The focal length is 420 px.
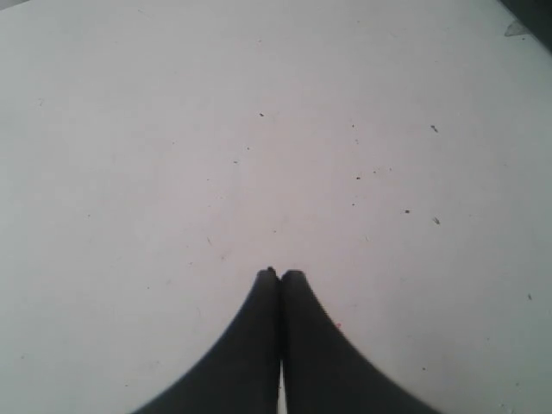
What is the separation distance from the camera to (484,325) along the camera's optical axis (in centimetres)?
21.3

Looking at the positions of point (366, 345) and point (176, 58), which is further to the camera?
point (176, 58)

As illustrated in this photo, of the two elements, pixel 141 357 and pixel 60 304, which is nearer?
pixel 141 357

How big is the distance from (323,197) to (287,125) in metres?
0.084

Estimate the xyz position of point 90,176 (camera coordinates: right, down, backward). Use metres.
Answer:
(-0.157, -0.010, -0.365)

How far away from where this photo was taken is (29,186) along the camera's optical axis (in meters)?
0.373

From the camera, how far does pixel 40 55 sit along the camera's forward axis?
511mm

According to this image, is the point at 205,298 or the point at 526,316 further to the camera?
the point at 205,298

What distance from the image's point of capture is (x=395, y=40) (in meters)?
0.390

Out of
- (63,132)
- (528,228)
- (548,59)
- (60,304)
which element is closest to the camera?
(528,228)

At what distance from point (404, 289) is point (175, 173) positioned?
19.9cm

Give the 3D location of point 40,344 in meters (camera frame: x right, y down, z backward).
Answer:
(-0.148, 0.099, -0.271)

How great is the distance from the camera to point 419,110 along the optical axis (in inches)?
12.90

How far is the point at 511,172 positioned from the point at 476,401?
0.472ft

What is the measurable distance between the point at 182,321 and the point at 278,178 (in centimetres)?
12.0

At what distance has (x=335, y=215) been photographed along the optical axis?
28.1 cm

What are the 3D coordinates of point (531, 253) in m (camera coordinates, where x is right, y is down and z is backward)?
(0.140, 0.036, -0.234)

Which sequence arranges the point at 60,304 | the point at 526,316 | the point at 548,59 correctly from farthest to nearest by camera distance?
the point at 548,59 → the point at 60,304 → the point at 526,316

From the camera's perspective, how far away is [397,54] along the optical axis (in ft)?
1.236

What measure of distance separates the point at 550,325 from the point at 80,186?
34.0cm

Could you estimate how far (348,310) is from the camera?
0.234 metres

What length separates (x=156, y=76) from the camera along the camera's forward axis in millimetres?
441

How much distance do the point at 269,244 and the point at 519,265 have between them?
0.143 meters
